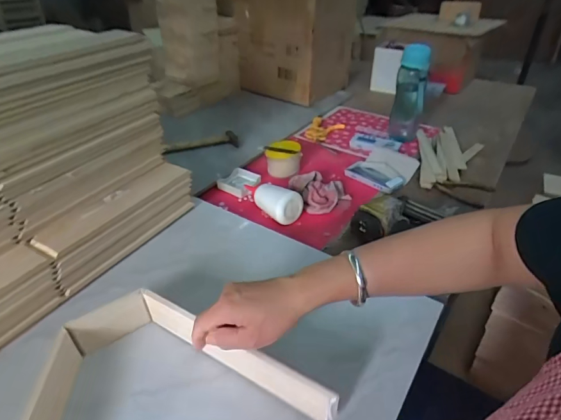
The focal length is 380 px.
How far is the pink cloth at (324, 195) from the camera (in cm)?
80.4
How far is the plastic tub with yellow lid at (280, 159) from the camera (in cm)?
88.0
